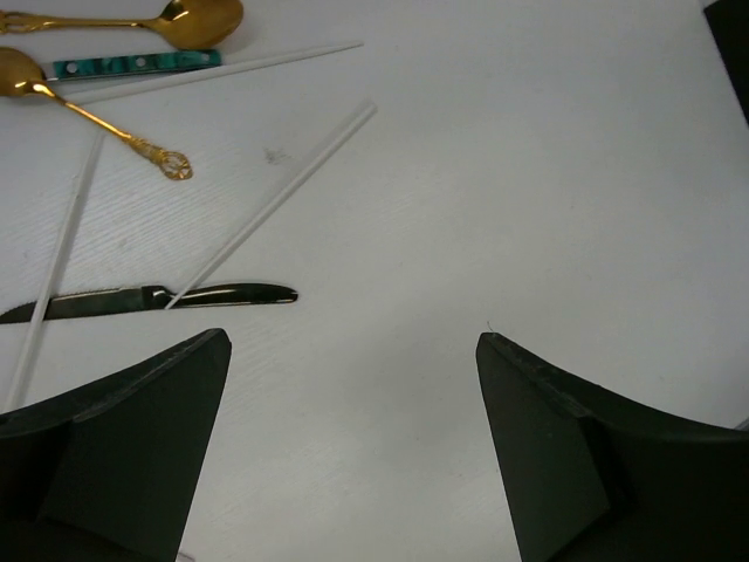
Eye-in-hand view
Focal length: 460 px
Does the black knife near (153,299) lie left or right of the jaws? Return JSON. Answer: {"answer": "left"}
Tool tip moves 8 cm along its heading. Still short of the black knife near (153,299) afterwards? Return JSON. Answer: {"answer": true}
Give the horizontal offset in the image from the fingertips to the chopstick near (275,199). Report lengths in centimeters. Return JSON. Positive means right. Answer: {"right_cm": -7}
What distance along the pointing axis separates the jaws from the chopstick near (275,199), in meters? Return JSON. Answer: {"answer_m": 0.20}
